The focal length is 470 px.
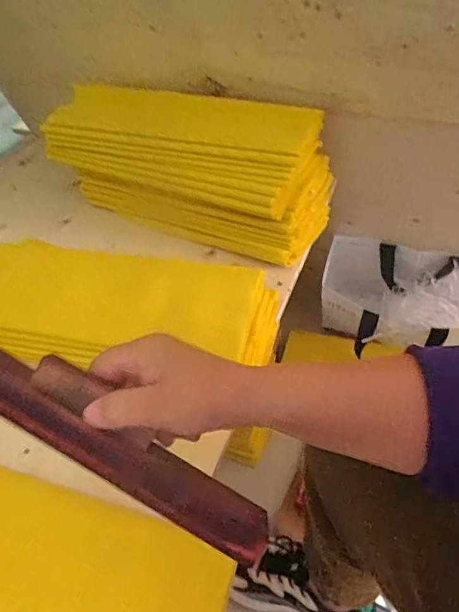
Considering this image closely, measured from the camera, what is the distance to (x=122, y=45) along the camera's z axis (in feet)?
2.299

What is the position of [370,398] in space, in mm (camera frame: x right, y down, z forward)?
(93, 61, 308)

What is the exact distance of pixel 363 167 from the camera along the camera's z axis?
761 millimetres

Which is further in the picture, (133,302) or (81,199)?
(81,199)

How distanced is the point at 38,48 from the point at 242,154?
1.417 ft

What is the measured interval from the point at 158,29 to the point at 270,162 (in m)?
0.277

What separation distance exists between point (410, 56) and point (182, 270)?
15.02 inches

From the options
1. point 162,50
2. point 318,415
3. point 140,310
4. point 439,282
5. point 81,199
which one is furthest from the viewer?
point 439,282

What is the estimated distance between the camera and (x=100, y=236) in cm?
71.9

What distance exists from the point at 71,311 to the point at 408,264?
0.654 meters

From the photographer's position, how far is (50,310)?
1.845 ft

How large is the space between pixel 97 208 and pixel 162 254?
0.164 meters

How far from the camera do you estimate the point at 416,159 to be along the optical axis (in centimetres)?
70.5

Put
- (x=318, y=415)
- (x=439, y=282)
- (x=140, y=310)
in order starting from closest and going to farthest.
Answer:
(x=318, y=415) < (x=140, y=310) < (x=439, y=282)

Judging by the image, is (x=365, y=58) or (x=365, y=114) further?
(x=365, y=114)

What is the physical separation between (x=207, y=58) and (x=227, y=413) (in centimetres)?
56.5

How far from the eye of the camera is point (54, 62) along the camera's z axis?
2.525ft

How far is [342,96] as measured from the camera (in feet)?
2.117

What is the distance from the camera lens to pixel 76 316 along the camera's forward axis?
55.8 cm

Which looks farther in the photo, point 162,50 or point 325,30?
point 162,50

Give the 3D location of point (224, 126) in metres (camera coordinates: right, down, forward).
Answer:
(-0.007, -0.246, 0.641)

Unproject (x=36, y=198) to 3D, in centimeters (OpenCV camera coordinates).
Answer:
(-33.7, -18.8, 81.4)

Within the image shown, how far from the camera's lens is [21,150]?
0.934 metres
